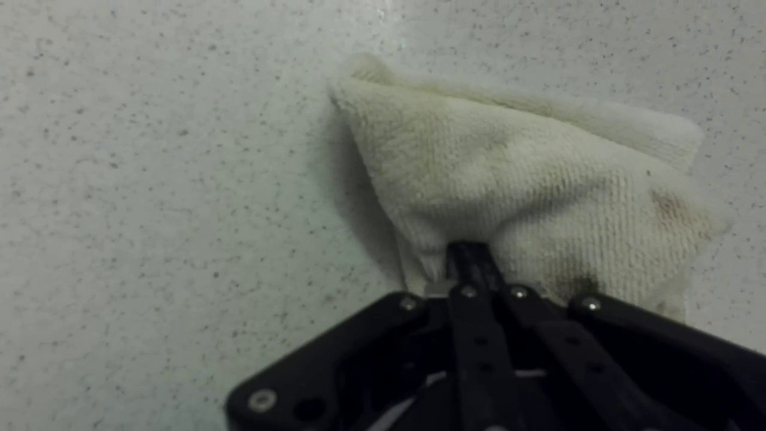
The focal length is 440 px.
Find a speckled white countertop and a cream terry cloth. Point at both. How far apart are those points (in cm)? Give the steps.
Speckled white countertop: at (167, 240), depth ≈ 16.8 cm
Cream terry cloth: at (520, 150), depth ≈ 14.8 cm
Offset in the image plane ≈ 13.3 cm
Depth offset = 16.8 − 14.8 = 2.0 cm
Straight-line distance = √(offset in the image plane² + depth offset²) = √(13.3² + 2.0²) = 13.4 cm
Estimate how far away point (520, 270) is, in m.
0.16
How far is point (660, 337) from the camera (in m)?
0.10
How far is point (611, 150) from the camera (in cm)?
15.2
